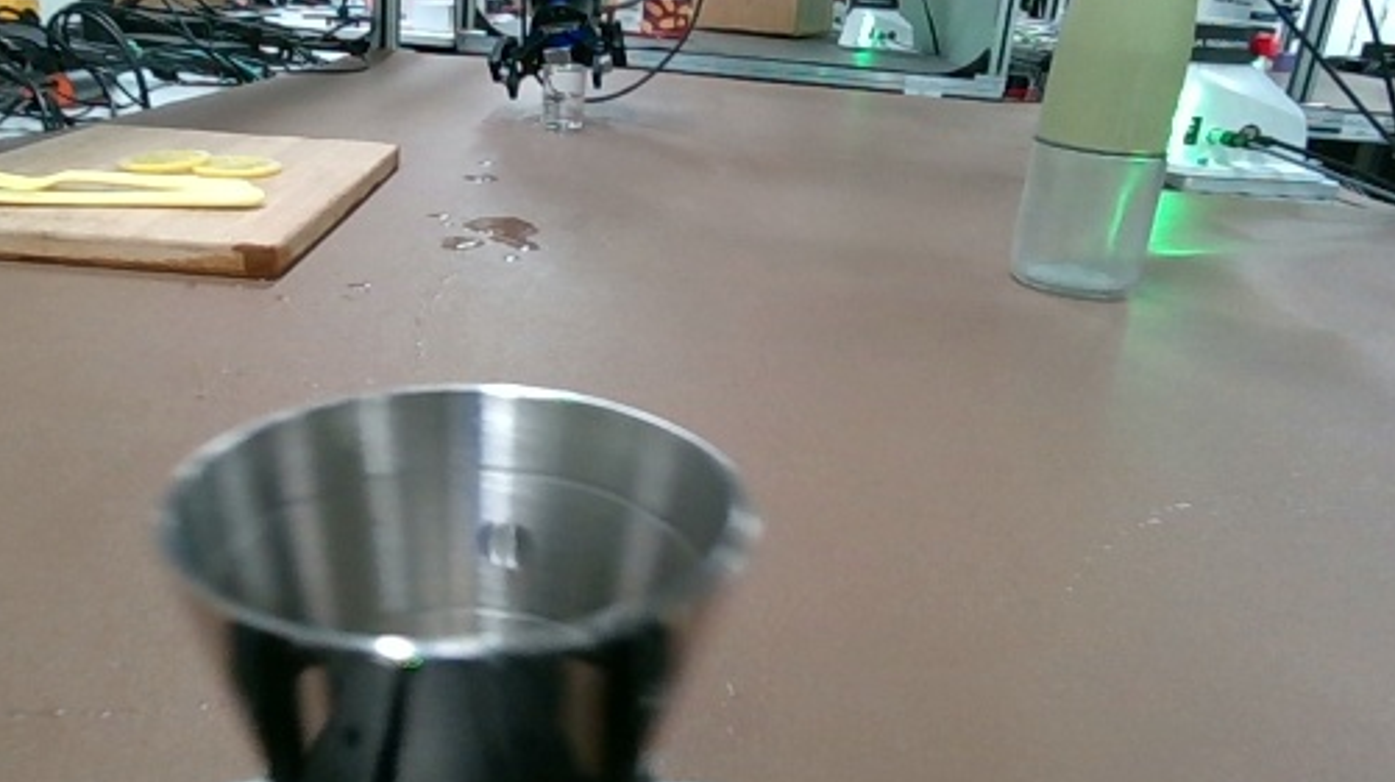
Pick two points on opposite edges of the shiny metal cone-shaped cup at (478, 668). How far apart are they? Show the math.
Real span ≈ 4.3 cm
Edge pixels: (269, 759), (744, 553)
Apparent span = √((744 − 269)² + (759 − 553)²) = 518 px
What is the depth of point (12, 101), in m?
0.925
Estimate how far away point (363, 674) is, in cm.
7.2
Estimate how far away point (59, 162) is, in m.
0.686
